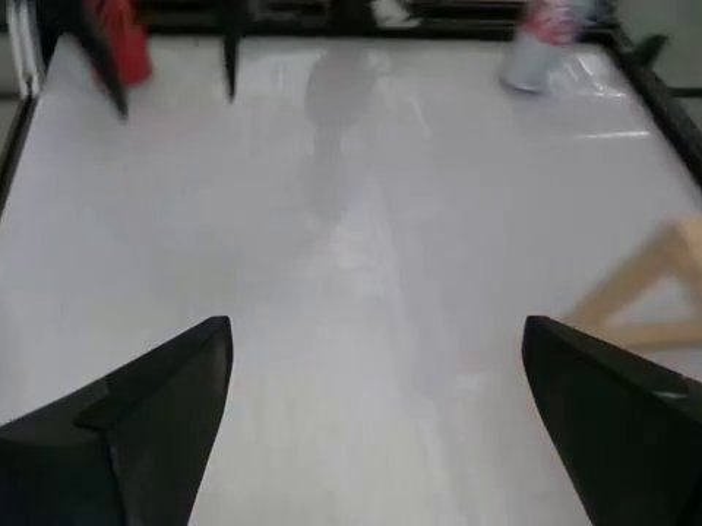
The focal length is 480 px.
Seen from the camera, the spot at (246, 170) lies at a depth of 18.9 in.
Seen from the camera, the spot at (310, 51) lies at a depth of 23.5 in.
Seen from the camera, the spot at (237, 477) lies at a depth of 12.9 in.
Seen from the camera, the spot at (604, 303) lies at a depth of 13.3 in.
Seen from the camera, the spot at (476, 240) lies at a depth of 18.2 in.
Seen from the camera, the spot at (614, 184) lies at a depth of 20.7 in.
